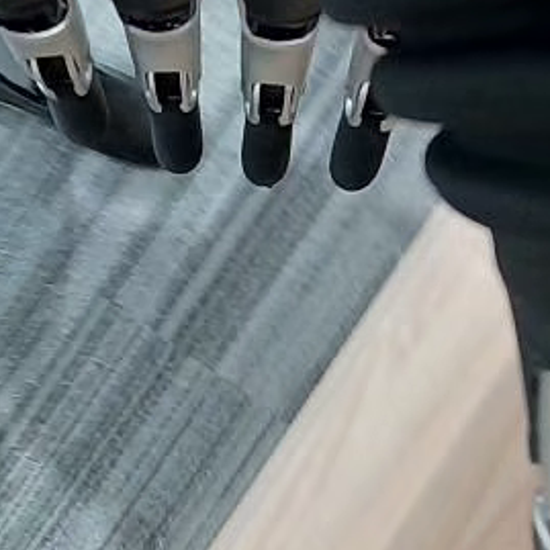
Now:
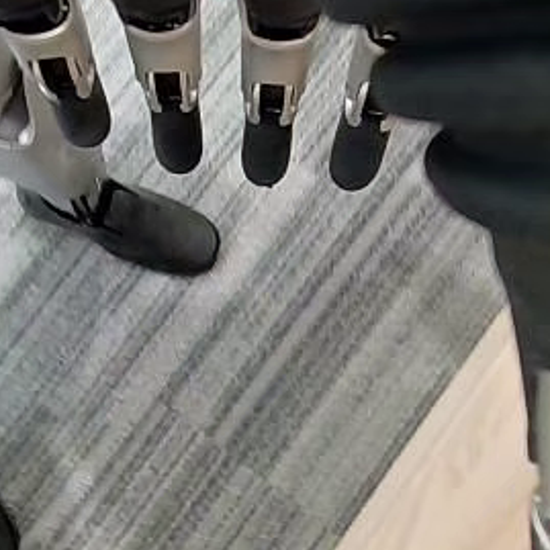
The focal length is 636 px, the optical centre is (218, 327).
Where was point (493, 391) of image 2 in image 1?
[437, 268]
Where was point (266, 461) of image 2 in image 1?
[213, 352]
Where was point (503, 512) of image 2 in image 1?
[446, 382]
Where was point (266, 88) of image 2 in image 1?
on the gripper
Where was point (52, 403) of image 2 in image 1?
out of view
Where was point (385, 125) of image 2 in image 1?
on the gripper
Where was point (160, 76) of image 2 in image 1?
on the gripper
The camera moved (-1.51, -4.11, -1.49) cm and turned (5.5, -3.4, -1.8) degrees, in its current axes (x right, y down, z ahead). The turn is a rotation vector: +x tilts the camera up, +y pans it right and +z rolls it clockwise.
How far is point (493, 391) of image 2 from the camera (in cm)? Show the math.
In image 1: (437, 268)
Lens distortion: small
Without the rotation = (437, 268) rotated by (-5.5, 3.4, 1.8) degrees = (480, 336)
Parallax in y = 336 - 391 = -55 px
Pixels from centre = 336 - 327 = 9 px
Depth = (focal length * move down - pixels from centre * move ahead) / parallax = (636 * (-4.11) - 9 * (-1.49)) / (-55) = (-2613.96 - (-13.41)) / (-55) = -2600.55 / (-55) = 47.3 cm
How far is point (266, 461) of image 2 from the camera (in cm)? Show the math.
In image 1: (213, 352)
Lens distortion: small
Without the rotation = (213, 352) rotated by (-5.5, 3.4, 1.8) degrees = (249, 414)
Parallax in y = 414 - 461 = -47 px
Pixels from centre = 414 - 327 = 87 px
Depth = (focal length * move down - pixels from centre * move ahead) / parallax = (636 * (-4.11) - 87 * (-1.49)) / (-47) = (-2613.96 - (-129.63)) / (-47) = -2484.33 / (-47) = 52.9 cm
